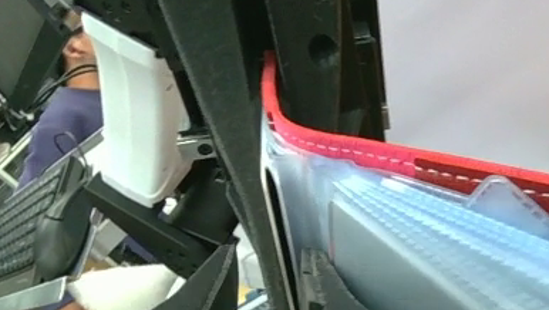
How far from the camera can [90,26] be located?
323mm

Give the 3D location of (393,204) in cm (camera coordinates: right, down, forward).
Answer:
(2.5, 1.0, 12.5)

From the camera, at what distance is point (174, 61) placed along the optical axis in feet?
0.674

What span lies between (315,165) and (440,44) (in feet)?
1.743

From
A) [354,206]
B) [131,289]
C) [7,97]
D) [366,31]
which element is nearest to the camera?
[354,206]

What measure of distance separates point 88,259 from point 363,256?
0.463m

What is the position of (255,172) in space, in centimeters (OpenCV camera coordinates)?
(-0.5, 0.5, 17.4)

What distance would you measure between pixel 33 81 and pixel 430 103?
43.9cm

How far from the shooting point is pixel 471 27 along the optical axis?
2.030 feet

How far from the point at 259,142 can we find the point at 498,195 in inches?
2.89

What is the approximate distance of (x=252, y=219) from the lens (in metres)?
0.178

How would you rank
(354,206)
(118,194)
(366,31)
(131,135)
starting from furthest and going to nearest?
1. (118,194)
2. (131,135)
3. (366,31)
4. (354,206)

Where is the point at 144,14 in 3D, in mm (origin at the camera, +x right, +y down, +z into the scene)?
(-62, -67, 297)

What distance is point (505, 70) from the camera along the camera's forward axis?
63.4 centimetres

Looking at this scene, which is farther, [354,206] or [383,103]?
[383,103]

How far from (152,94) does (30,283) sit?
0.328m

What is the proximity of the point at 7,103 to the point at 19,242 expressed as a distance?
22.0cm

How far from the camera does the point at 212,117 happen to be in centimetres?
17.8

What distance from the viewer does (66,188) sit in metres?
0.635

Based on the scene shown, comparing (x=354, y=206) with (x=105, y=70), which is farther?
(x=105, y=70)

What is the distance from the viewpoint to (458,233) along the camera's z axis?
112 mm

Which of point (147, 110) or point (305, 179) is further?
point (147, 110)

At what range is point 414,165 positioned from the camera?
0.127 m
